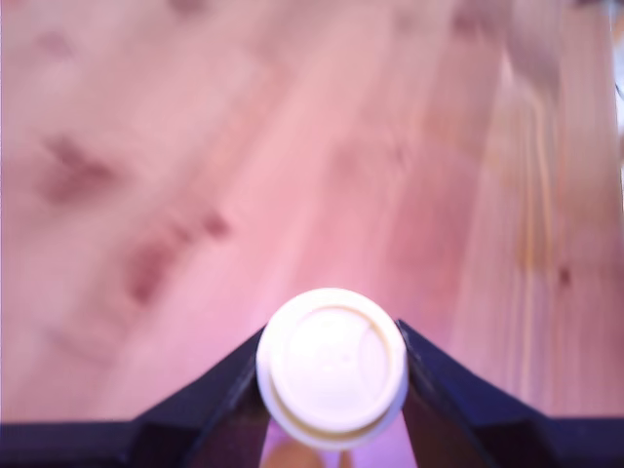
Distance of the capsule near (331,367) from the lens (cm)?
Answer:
10.4 cm
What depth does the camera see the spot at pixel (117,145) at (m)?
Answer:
0.263 m
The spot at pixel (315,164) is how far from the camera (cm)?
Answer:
26.6 cm
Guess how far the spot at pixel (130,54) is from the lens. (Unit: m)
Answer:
0.312 m
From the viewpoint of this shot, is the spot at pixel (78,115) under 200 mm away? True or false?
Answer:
false
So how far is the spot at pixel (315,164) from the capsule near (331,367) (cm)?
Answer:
17.9 cm
